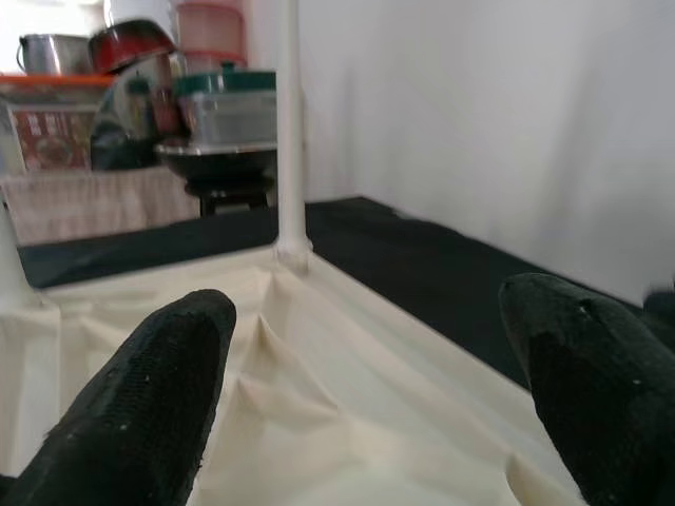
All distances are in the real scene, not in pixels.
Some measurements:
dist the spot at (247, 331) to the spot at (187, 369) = 34.9 cm
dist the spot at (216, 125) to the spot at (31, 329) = 79.1 cm
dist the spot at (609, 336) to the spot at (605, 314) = 0.5 cm
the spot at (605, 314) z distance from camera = 7.2 cm
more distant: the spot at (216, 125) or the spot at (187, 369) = the spot at (216, 125)
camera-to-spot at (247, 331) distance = 41.2 cm
